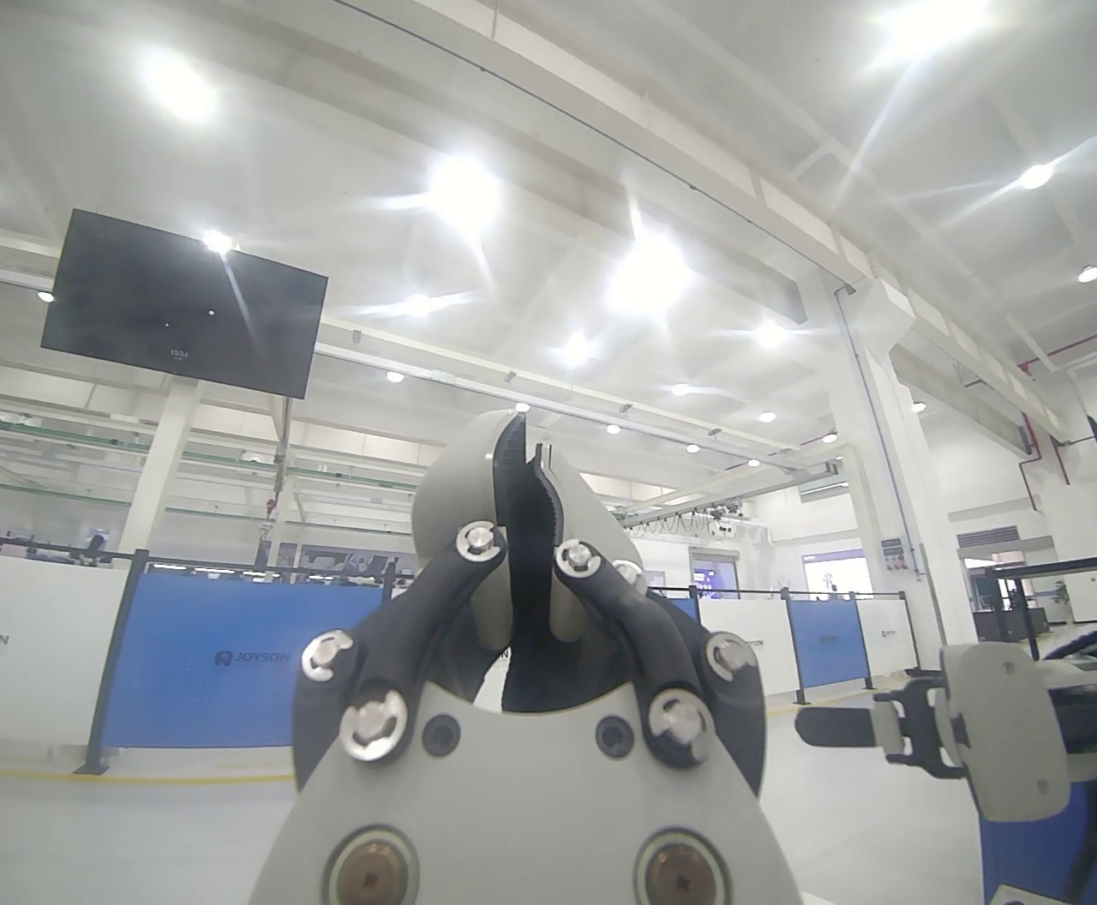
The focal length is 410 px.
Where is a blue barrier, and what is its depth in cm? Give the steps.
Location: (211, 655)
Endpoints: (236, 746), (247, 582)
Span in pixels = √((247 − 236)² + (746 − 582)²) = 164 px
Real span ≈ 94.2 cm
Distance = focal length × real span / span in pixels = 410 × 94.2 / 164 = 235.5 cm
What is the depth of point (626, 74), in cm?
343.3
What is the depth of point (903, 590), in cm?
549.0
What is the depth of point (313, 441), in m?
6.85
